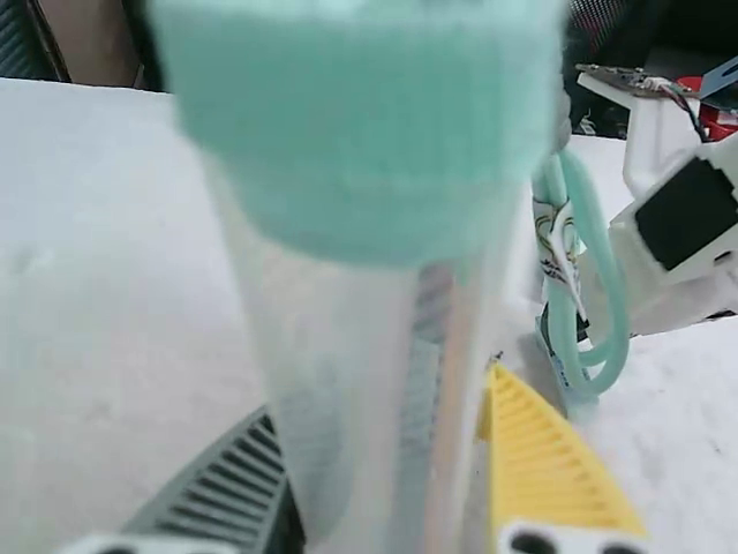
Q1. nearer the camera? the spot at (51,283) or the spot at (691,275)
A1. spot at (691,275)

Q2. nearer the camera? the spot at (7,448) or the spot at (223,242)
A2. spot at (7,448)

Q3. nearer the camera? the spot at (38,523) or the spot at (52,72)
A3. spot at (38,523)

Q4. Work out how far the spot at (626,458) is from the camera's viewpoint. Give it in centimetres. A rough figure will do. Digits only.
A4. 25

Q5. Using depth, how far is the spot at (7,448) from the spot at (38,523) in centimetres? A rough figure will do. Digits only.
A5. 4

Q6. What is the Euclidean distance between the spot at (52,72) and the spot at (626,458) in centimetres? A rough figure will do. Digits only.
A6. 103

